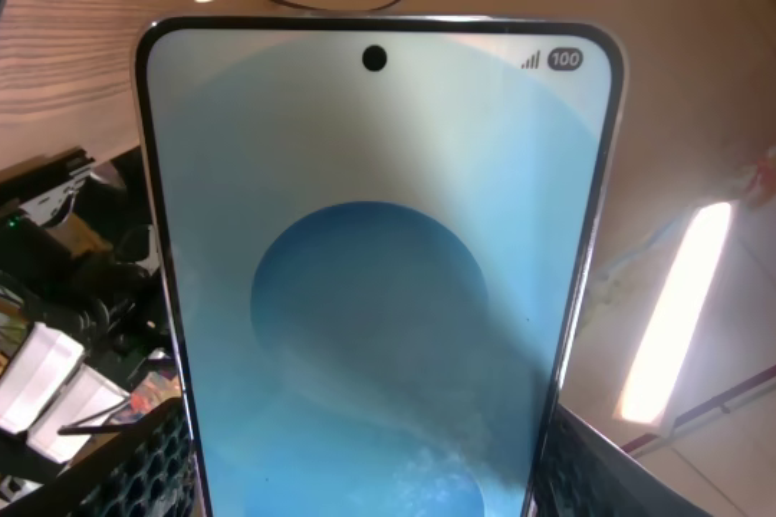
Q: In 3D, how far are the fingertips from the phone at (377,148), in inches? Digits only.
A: 2.2
